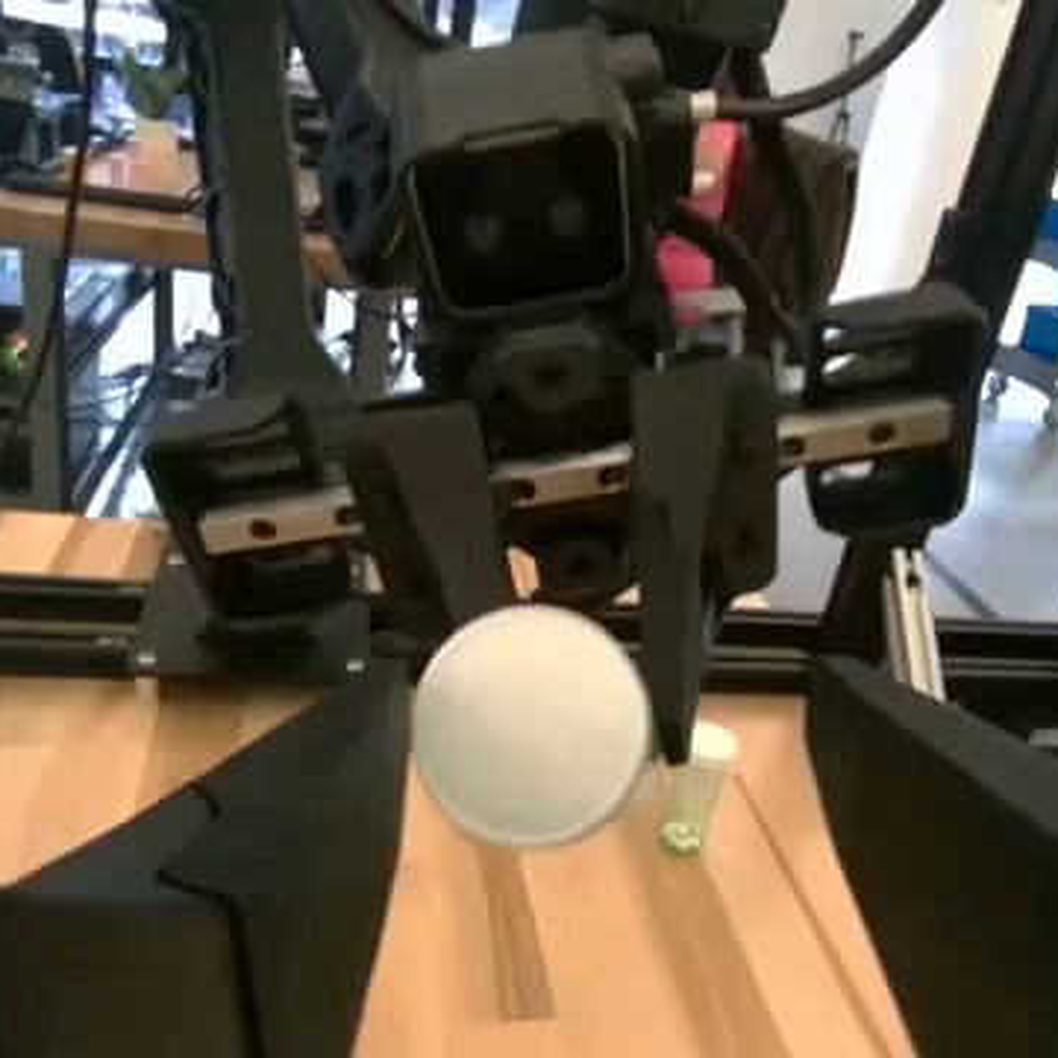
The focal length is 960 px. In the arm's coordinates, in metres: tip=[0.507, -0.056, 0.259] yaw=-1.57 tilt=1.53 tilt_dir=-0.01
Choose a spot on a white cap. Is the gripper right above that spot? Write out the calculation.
White cap: at (533, 736)
Where the gripper would land: below the picture
Gap right in the picture ≈ -0.009 m
Gap up in the picture ≈ -0.011 m (measured parallel to the ground, though from here the point appears above the landing spot)
Picture right, in the arm's axes = (cos(yaw), sin(yaw)) = (cos(-1.57), sin(-1.57)) = (0.001, -1.000)
Picture up, in the arm's axes = (-sin(yaw), cos(yaw)) = (1.000, 0.001)
Move = gap right × picture right + gap up × picture up = -0.009 × (0.001, -1.000) + (-0.011) × (1.000, 0.001) = (-0.011, 0.009) m
New position = tip + move = (0.507, -0.056) + (-0.011, 0.009) = (0.496, -0.047) m
Distance to move = √((-0.011)² + 0.009²) = 0.014 m
Lined up (within 0.02 m)? 0.014 < 0.02, so yes
